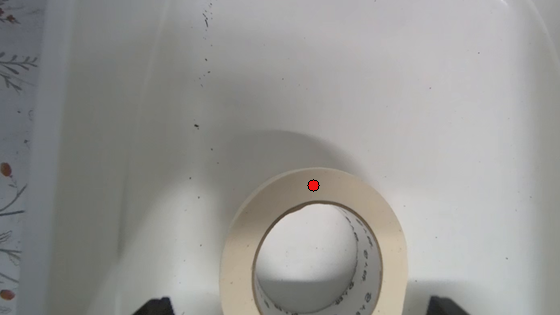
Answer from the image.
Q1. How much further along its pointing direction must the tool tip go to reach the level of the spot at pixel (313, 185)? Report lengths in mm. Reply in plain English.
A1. Roughly 79mm ahead of the tips.

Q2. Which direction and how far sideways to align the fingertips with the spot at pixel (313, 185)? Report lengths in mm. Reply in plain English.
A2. 11mm to the right to line up with the spot at pixel (313, 185).

